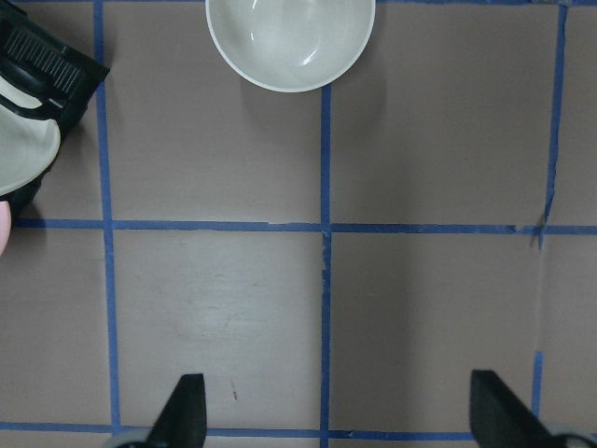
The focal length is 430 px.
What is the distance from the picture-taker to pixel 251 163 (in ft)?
1.534

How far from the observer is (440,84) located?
0.457 meters

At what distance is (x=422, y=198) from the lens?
470 millimetres

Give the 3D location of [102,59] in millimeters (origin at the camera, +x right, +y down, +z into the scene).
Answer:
(-210, -176, 456)

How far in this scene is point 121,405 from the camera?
1.636 feet

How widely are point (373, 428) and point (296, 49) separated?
1.411 feet

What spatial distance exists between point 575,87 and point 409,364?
1.143 feet

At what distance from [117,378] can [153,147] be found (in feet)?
0.871

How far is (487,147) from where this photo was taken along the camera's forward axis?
1.519ft

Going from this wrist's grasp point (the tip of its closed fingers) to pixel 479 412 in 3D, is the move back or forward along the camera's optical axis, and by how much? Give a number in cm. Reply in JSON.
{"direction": "back", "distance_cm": 2.4}

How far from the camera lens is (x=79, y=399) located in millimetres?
498

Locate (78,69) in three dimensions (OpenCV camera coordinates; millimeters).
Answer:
(-222, -156, 432)

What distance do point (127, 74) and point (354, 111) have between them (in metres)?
0.243

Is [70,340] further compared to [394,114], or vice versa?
[70,340]

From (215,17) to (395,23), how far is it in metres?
0.186

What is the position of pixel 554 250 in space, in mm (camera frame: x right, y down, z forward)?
(278, 27, 474)

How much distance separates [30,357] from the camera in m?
0.493

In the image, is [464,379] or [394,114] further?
[464,379]

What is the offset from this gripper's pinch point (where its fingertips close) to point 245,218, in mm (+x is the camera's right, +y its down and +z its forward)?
(-73, -65, 314)

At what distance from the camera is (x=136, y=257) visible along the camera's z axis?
48.0 cm

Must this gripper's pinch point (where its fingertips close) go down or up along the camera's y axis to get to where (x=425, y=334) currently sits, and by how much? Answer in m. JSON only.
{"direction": "down", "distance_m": 0.065}

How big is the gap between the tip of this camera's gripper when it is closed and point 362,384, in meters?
0.360

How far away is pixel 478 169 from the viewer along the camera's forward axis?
46.6cm

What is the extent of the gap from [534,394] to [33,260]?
23.08 inches
